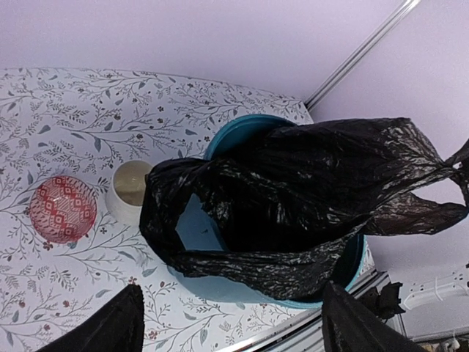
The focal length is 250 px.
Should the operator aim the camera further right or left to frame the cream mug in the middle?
left
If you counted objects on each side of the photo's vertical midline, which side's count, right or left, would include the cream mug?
left
